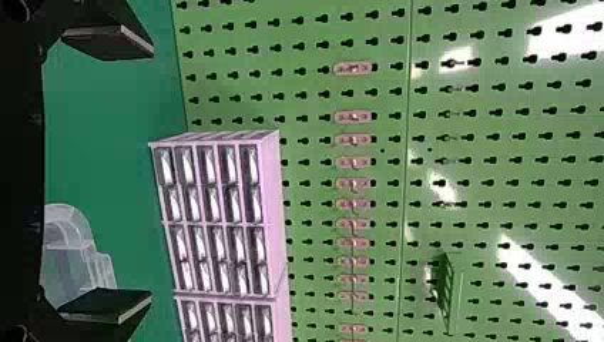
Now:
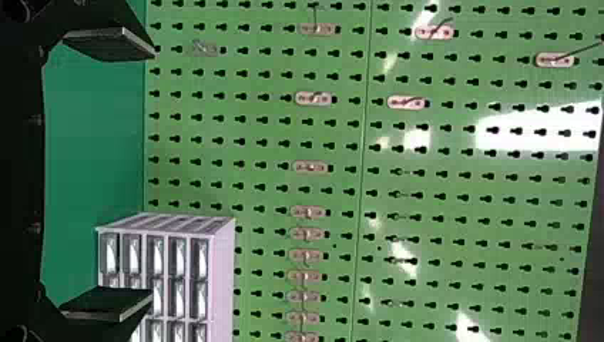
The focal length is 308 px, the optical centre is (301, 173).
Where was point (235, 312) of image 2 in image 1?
[287, 222]
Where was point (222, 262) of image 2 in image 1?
[272, 170]
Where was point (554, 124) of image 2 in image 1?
out of view
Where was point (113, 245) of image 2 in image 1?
[167, 159]
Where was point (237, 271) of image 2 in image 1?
[285, 183]
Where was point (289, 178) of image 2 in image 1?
[331, 83]
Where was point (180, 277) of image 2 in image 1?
[233, 183]
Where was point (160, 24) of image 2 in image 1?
out of view
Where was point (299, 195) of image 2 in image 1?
[343, 100]
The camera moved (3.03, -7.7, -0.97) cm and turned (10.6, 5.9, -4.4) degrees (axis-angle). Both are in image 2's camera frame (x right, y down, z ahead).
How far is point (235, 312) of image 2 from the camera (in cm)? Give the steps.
Same point in image 1: (287, 222)
Lens distortion: small
With the camera's turn undone = (287, 222) rotated by (-10.6, -5.9, 4.4) degrees = (247, 281)
Disparity in y = 281 - 312 = -31 px
Pixels from centre = 281 - 173 = 108 px
Depth = (focal length * move down - pixels from centre * move ahead) / disparity = (308 * (-7.7) - 108 * (-0.97)) / (-31) = (-2371.6 - (-104.76)) / (-31) = -2266.84 / (-31) = 73.1 cm
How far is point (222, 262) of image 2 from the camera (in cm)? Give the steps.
Same point in image 1: (272, 170)
Lens distortion: small
With the camera's turn undone = (272, 170) rotated by (-10.6, -5.9, 4.4) degrees = (237, 224)
Disparity in y = 224 - 262 = -38 px
Pixels from centre = 224 - 173 = 51 px
Depth = (focal length * move down - pixels from centre * move ahead) / disparity = (308 * (-7.7) - 51 * (-0.97)) / (-38) = (-2371.6 - (-49.47)) / (-38) = -2322.13 / (-38) = 61.1 cm
